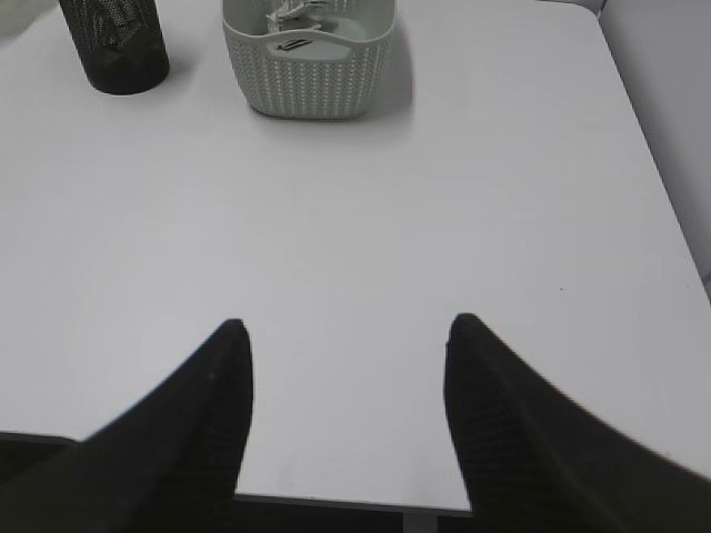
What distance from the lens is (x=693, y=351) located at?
381 millimetres

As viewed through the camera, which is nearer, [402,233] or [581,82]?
[402,233]

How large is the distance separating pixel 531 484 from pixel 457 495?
26.6 centimetres

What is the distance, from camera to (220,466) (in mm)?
95

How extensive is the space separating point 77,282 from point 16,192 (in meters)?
0.109

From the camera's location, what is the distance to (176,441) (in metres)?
0.074

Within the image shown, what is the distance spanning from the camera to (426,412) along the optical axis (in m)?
0.340

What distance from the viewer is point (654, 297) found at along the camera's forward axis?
1.334 feet

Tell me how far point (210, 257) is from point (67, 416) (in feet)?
0.447

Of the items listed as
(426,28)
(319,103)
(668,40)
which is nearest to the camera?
(319,103)

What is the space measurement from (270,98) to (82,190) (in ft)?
0.560

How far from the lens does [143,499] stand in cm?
6.1

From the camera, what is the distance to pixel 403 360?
0.360 m

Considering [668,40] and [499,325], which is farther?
[668,40]

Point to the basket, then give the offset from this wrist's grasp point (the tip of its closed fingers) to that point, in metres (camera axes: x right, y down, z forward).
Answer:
[317, 83], offset (-0.033, -0.163, 0.340)

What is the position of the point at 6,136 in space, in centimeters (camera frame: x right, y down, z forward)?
(-29.8, -9.4, 46.6)

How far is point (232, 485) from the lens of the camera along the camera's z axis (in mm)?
104

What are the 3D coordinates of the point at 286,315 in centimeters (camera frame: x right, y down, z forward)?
(-5.0, 4.8, 37.5)
